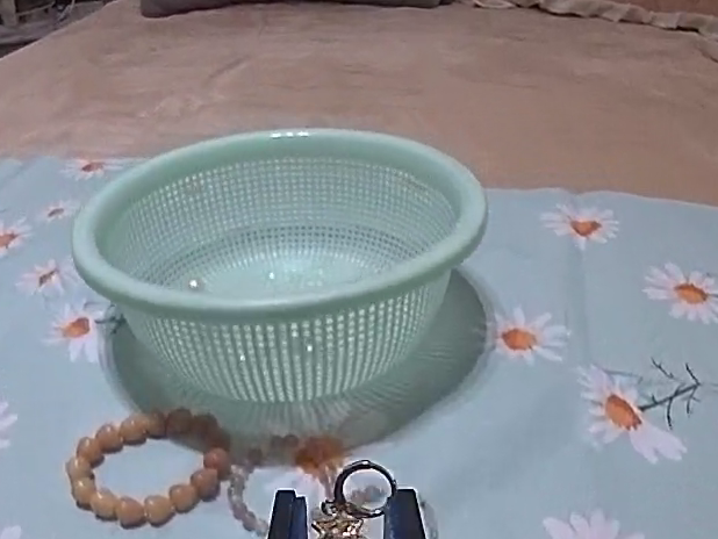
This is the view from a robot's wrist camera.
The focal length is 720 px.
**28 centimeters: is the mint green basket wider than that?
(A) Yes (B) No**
(B)

